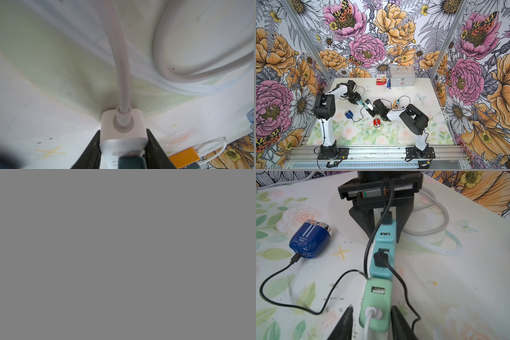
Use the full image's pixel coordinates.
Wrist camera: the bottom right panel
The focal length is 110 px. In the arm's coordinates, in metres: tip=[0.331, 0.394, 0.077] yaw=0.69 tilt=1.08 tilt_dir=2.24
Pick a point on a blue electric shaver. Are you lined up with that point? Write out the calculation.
Blue electric shaver: at (310, 240)
Where the gripper would land if lowered straight down: (372, 310)
Gap right in the image: about -0.104 m
Gap up in the image: about 0.102 m
Image right, in the arm's axes = (cos(yaw), sin(yaw)) = (cos(0.69), sin(0.69)) = (0.771, 0.637)
Image up, in the arm's axes = (-sin(yaw), cos(yaw)) = (-0.637, 0.771)
Move = gap right * image right + gap up * image up = -0.104 * (0.771, 0.637) + 0.102 * (-0.637, 0.771) = (-0.145, 0.012) m
New position = tip + move = (0.331, 0.394) + (-0.145, 0.012) = (0.186, 0.406) m
Distance to move = sqrt((-0.145)^2 + 0.012^2) = 0.145 m
Lined up (within 0.02 m)? 0.145 >= 0.02, so no
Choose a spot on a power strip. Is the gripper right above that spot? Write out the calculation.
Power strip: at (381, 272)
Where the gripper would land if lowered straight down: (372, 310)
Gap right in the image: about 0.009 m
Gap up in the image: about 0.030 m
Image right, in the arm's axes = (cos(yaw), sin(yaw)) = (cos(0.69), sin(0.69)) = (0.771, 0.637)
Image up, in the arm's axes = (-sin(yaw), cos(yaw)) = (-0.637, 0.771)
Move = gap right * image right + gap up * image up = 0.009 * (0.771, 0.637) + 0.030 * (-0.637, 0.771) = (-0.012, 0.029) m
New position = tip + move = (0.331, 0.394) + (-0.012, 0.029) = (0.319, 0.423) m
Distance to move = sqrt((-0.012)^2 + 0.029^2) = 0.031 m
Lined up (within 0.02 m)? 0.031 >= 0.02, so no
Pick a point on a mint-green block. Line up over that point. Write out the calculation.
Mint-green block: at (377, 298)
Where the gripper would land if lowered straight down: (372, 310)
Gap right in the image: about 0.004 m
Gap up in the image: about 0.007 m
Image right, in the arm's axes = (cos(yaw), sin(yaw)) = (cos(0.69), sin(0.69)) = (0.771, 0.637)
Image up, in the arm's axes = (-sin(yaw), cos(yaw)) = (-0.637, 0.771)
Move = gap right * image right + gap up * image up = 0.004 * (0.771, 0.637) + 0.007 * (-0.637, 0.771) = (-0.001, 0.008) m
New position = tip + move = (0.331, 0.394) + (-0.001, 0.008) = (0.330, 0.402) m
Distance to move = sqrt((-0.001)^2 + 0.008^2) = 0.008 m
Lined up before the move (within 0.02 m)? 0.008 < 0.02, so yes
